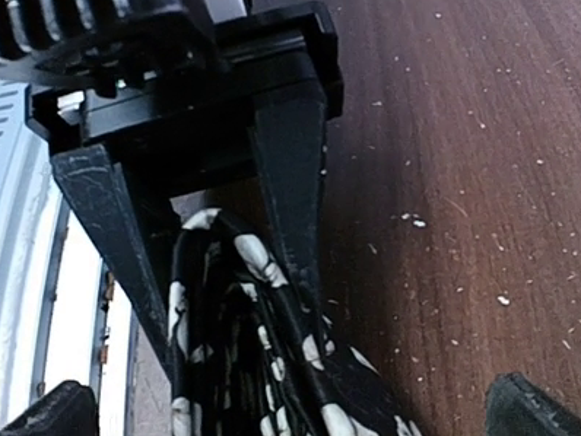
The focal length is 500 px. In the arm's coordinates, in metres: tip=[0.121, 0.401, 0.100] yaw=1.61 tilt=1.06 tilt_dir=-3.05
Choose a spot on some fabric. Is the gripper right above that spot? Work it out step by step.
Fabric: pixel (283, 413)
Going straight down, the gripper lands at: (302, 426)
Gap right in the picture ~ -0.006 m
Gap up in the picture ~ 0.005 m
Picture right, in the arm's axes = (cos(yaw), sin(yaw)) = (cos(1.61), sin(1.61)) = (-0.039, 0.999)
Picture up, in the arm's axes = (-sin(yaw), cos(yaw)) = (-0.999, -0.039)
Move = gap right * picture right + gap up * picture up = -0.006 * (-0.039, 0.999) + 0.005 * (-0.999, -0.039) = (-0.005, -0.006) m
New position = tip + move = (0.121, 0.401) + (-0.005, -0.006) = (0.116, 0.395) m
Length of the move = sqrt((-0.005)**2 + (-0.006)**2) = 0.008 m
Lined up (within 0.02 m)? 0.008 < 0.02, so yes
